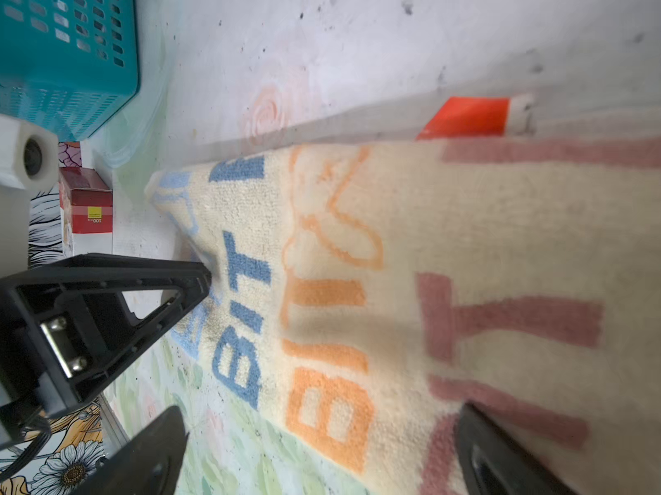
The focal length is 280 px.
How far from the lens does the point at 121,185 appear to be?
34.6 centimetres

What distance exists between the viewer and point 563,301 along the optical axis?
0.07 metres

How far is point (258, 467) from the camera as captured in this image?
18.6 centimetres

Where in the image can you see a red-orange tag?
(467, 116)

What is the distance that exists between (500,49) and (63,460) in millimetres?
877

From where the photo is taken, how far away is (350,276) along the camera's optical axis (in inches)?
4.40

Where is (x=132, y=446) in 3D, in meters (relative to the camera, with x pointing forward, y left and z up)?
(0.068, 0.052, -0.049)

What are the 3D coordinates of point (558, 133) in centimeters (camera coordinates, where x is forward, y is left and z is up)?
(8.1, -6.3, 2.9)

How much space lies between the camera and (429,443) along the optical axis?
9.7 cm

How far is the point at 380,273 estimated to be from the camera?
0.10m

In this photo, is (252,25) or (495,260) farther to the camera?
(252,25)

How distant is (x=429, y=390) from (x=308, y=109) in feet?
0.41

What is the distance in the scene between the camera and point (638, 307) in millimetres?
66

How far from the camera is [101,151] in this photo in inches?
15.49

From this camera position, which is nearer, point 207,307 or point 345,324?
point 345,324

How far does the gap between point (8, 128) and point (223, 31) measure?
123 millimetres

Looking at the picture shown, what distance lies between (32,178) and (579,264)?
0.23 metres

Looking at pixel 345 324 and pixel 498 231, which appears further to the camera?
pixel 345 324
